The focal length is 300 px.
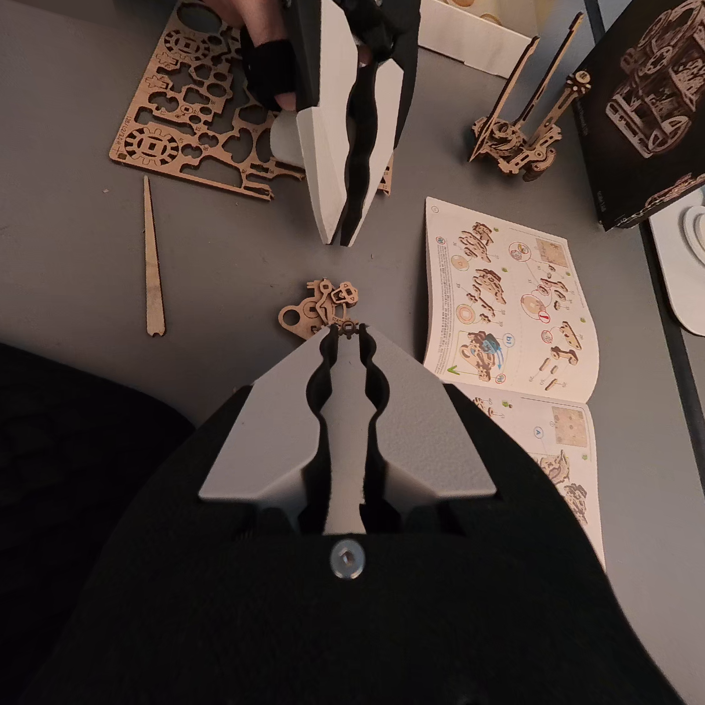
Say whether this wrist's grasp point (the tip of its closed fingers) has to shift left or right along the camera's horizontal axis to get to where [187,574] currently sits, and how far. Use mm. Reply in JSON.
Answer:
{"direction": "left", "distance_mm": 25}

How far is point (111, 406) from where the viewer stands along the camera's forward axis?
13.9cm

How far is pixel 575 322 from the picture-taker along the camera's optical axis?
22.9cm

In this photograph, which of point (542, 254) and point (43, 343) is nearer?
point (43, 343)

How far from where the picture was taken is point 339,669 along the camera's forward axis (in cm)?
3.9

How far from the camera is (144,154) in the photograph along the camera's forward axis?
0.189m

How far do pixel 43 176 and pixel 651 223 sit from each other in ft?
1.663

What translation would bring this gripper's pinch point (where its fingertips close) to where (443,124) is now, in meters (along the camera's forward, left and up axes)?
(0.117, -0.085, 0.195)

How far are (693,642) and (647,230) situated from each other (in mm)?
349

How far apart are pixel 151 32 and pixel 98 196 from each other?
0.479 ft

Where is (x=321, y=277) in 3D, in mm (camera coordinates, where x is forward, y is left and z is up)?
(202, 21, 51)

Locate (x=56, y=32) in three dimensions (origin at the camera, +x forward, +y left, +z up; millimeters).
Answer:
(197, 197, 213)

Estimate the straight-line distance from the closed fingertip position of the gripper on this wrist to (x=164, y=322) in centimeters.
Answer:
10.5

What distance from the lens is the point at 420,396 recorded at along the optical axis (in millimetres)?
91

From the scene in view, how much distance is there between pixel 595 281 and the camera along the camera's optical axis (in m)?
0.268

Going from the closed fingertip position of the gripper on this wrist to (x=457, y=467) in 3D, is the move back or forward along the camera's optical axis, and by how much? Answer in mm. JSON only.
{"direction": "back", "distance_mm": 84}

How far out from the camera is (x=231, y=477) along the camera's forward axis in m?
0.067

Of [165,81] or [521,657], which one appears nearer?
[521,657]

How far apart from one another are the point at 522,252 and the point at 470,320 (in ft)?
0.319

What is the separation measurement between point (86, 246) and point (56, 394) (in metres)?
0.090

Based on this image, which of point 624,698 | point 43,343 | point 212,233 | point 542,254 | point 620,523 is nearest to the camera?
point 624,698

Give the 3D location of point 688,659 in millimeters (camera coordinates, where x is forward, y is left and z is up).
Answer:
(198, -225, -205)

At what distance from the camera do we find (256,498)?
0.063 m

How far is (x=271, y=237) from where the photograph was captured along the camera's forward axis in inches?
7.87

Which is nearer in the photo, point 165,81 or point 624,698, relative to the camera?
point 624,698

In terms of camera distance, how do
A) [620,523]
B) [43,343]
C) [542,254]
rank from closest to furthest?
[43,343] < [620,523] < [542,254]

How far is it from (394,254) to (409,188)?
65mm
